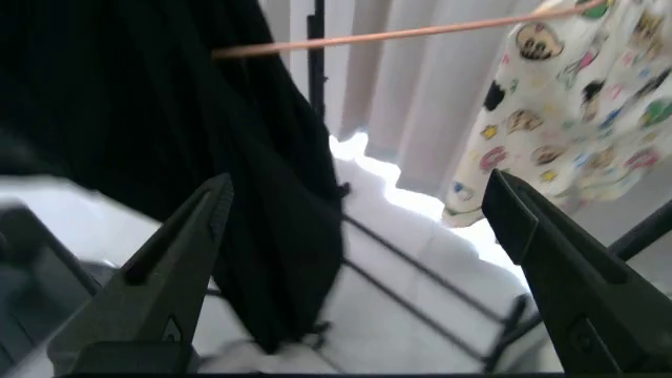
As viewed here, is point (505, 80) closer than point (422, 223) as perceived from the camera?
Yes

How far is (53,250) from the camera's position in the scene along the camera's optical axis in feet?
1.216

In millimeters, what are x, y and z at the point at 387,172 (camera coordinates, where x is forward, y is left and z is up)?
(1382, -217, 65)

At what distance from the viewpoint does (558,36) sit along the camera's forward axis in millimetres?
344

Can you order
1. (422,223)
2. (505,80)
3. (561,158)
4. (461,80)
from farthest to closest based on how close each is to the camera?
(422,223) > (461,80) > (561,158) > (505,80)

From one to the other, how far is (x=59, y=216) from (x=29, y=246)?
1.085m

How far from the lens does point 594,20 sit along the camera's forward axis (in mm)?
331

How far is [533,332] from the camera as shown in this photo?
841 mm

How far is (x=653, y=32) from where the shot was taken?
0.360 m

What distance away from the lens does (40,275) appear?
1.160ft

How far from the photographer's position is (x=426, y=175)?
1297 millimetres

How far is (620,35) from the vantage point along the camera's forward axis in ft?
1.155

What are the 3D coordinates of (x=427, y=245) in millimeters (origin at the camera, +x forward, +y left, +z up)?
(1205, -332, -201)

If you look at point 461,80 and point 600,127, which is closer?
point 600,127

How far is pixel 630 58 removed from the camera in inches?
14.95

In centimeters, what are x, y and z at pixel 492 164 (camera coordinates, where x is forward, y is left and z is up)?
(49.5, -23.3, 3.6)

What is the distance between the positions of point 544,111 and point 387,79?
0.816 metres

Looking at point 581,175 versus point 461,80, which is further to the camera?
point 461,80

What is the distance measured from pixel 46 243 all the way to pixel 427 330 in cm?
98.3

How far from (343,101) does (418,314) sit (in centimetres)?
83.8

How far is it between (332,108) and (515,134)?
102.6 centimetres

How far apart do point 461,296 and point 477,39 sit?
2.562 ft

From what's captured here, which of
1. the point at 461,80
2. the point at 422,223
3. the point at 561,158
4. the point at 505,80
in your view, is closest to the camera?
the point at 505,80
